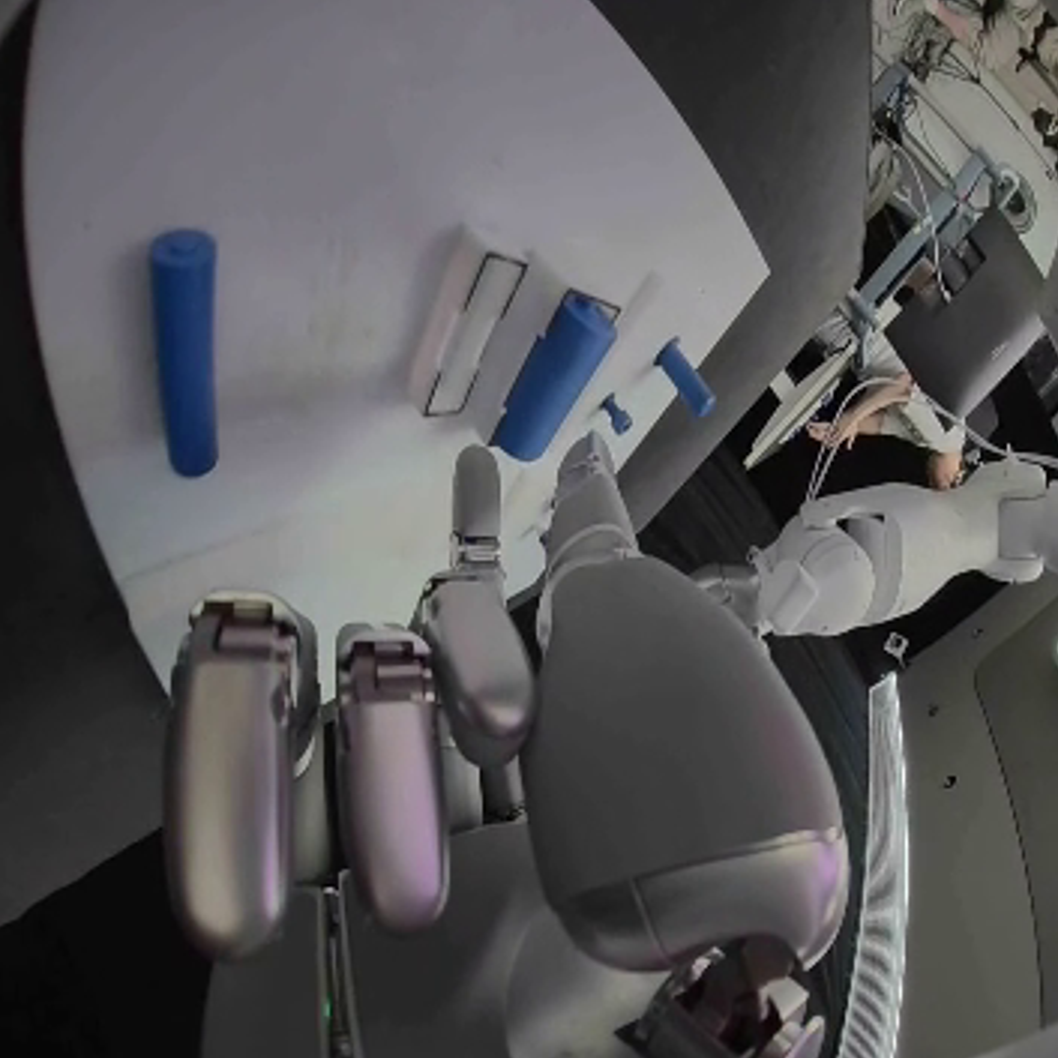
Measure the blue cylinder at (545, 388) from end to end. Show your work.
Actual size ≈ 6.1 cm
Edges: (507, 450), (596, 308)
Size in the image = √((596 − 507)² + (450 − 308)²) = 168 px
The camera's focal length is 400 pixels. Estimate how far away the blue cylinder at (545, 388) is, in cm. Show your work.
Depth = focal length × actual size ÷ size in the image = 400 × 6.1 ÷ 168 = 14.5 cm
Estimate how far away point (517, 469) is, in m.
0.249
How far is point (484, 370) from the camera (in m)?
0.143
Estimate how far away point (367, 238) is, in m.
0.088
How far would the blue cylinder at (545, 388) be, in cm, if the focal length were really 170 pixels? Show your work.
Depth = focal length × actual size ÷ size in the image = 170 × 6.1 ÷ 168 = 6.2 cm
